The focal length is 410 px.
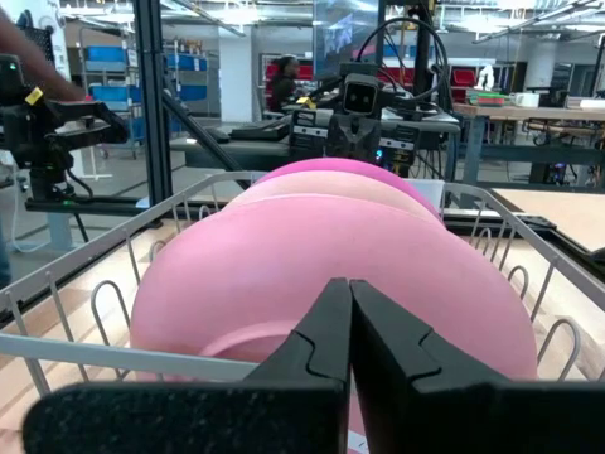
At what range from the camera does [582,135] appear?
3221 mm

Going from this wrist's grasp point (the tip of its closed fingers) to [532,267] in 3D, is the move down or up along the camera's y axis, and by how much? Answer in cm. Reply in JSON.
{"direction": "down", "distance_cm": 4.2}

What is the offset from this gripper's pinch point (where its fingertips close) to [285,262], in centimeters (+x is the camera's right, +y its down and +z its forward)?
(-2.0, -0.7, 3.5)

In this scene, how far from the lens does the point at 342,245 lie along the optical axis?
5.64 inches

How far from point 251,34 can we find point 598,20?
11.897ft

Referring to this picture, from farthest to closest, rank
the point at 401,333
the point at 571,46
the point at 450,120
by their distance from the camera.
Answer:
the point at 571,46 > the point at 450,120 > the point at 401,333

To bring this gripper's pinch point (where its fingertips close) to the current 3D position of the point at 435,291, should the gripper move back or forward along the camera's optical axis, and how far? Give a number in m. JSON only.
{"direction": "forward", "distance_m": 0.032}

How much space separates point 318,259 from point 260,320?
0.030m

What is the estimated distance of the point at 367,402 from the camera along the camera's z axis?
3.36 inches

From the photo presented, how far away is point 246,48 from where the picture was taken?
462.0 centimetres

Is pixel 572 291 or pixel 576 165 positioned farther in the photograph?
pixel 576 165

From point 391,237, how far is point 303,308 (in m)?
0.040

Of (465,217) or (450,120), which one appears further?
(450,120)

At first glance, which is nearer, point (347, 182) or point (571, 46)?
point (347, 182)

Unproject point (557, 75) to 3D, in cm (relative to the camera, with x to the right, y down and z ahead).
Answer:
(270.2, -160.9, 422.8)

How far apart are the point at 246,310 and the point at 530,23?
5119mm

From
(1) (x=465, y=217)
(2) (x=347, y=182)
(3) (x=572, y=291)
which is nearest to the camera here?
(2) (x=347, y=182)

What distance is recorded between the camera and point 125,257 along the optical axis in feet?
2.018

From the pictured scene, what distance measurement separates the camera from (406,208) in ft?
0.644

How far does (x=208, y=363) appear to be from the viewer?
0.145 metres

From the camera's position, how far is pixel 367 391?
0.279 feet

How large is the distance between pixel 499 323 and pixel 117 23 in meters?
5.664

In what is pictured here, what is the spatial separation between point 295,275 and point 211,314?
3.5 centimetres

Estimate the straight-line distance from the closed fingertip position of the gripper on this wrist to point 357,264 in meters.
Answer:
0.033

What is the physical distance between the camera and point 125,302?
1.616 ft

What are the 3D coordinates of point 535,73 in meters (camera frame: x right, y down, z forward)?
(2.493, -1.642, 4.292)

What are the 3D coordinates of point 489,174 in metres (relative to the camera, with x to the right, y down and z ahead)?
(1.651, -0.461, 3.553)
